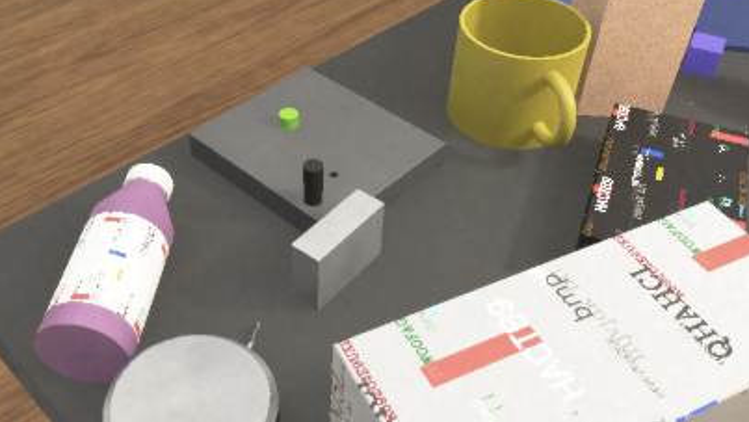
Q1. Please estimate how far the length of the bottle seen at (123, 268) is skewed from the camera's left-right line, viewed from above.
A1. 87 deg

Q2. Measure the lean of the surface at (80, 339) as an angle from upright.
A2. 0 deg

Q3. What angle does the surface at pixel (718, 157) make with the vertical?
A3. 90 deg

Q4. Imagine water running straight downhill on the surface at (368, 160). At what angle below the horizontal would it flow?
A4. 0 deg

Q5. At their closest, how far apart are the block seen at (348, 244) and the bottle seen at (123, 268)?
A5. 75 millimetres

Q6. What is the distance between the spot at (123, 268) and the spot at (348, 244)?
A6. 127 millimetres

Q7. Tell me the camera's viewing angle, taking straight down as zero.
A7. 47 deg

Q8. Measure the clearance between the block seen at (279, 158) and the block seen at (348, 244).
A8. 4 millimetres

